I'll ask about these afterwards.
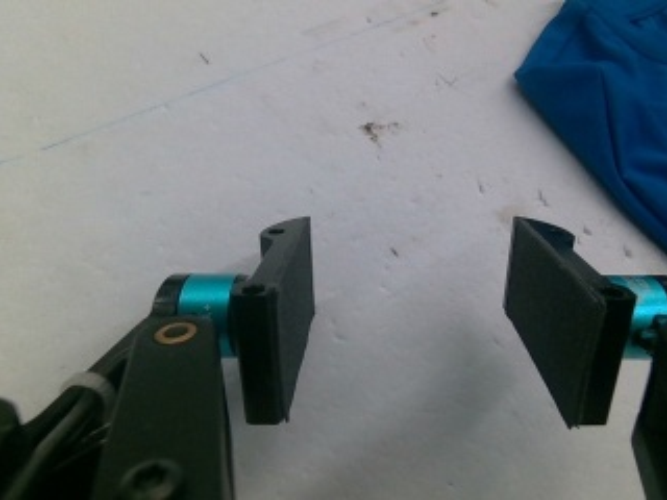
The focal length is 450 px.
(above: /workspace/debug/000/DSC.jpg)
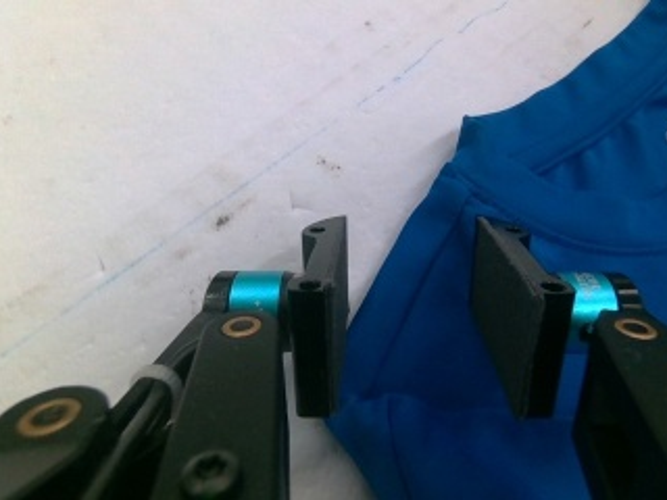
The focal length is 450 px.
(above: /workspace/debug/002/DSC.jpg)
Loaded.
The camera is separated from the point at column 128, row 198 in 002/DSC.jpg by 0.118 m.
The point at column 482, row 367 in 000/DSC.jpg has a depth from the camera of 0.102 m.
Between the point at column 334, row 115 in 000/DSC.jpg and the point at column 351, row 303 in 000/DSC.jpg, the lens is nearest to the point at column 351, row 303 in 000/DSC.jpg.
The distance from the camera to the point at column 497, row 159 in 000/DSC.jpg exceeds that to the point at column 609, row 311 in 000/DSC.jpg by 0.077 m.
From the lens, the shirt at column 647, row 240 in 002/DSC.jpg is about 0.114 m away.
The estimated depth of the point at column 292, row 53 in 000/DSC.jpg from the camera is 0.151 m.
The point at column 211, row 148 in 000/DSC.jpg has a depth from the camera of 0.124 m.
